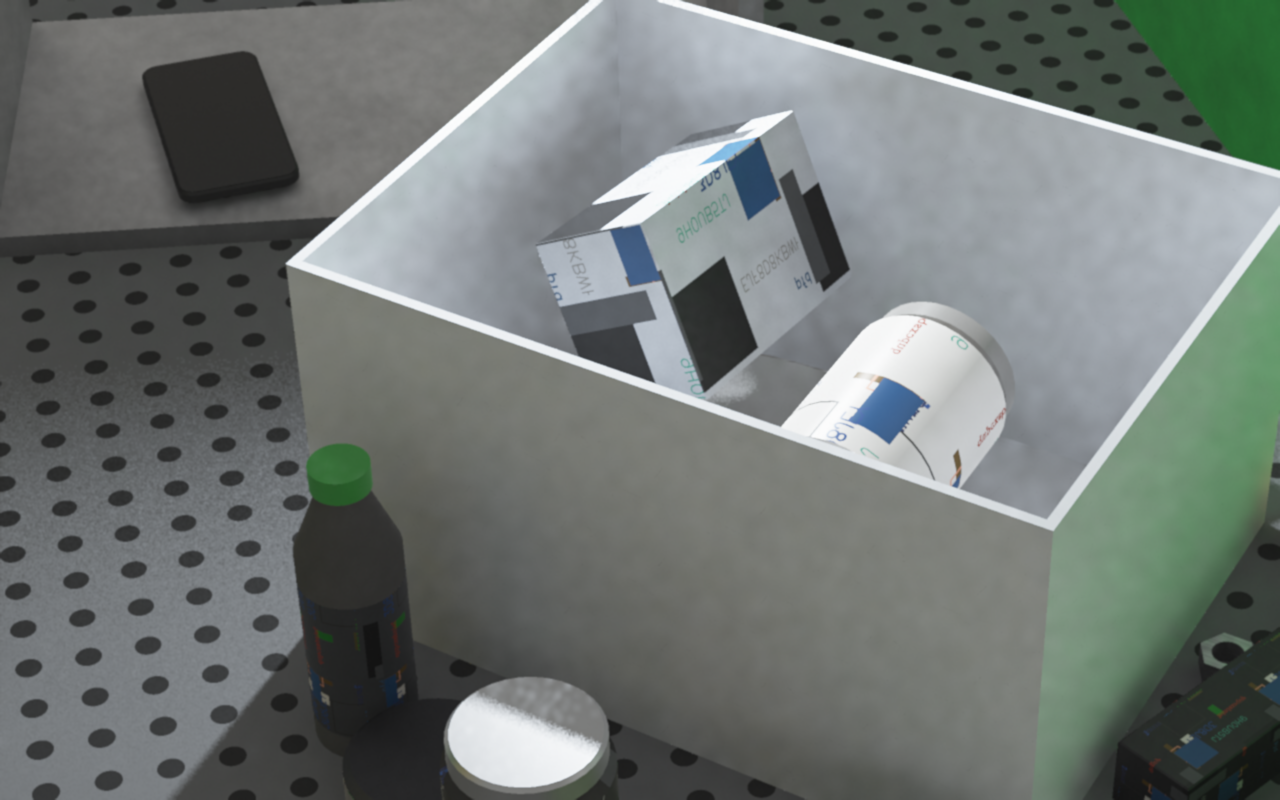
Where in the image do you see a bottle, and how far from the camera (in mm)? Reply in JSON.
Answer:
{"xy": [351, 598], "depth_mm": 1400}

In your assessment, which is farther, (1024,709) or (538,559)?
(538,559)

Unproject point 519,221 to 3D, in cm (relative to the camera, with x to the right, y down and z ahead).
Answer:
(-6.5, -9.6, 159.9)

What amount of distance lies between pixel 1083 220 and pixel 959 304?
4.05 inches

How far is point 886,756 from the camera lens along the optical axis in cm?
138.9

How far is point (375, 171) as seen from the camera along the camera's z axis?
1848 millimetres

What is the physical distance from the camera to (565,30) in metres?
1.58

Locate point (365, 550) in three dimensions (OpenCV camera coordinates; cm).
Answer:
(-12.9, 7.0, 139.2)

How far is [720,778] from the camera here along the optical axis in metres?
1.45

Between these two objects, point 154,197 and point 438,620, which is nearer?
point 438,620

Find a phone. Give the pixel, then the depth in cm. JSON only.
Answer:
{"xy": [219, 127], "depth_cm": 187.7}

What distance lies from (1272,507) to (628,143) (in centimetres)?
40.8

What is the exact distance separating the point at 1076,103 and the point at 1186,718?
0.60 m

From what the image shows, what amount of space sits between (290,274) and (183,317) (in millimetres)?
352

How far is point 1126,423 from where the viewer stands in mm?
1308

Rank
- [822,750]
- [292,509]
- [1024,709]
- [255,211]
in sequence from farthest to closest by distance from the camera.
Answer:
[255,211]
[292,509]
[822,750]
[1024,709]

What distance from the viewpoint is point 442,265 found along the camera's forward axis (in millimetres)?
1541

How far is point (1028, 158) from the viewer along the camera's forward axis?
1.53 meters

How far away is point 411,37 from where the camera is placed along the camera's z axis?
1.97 m
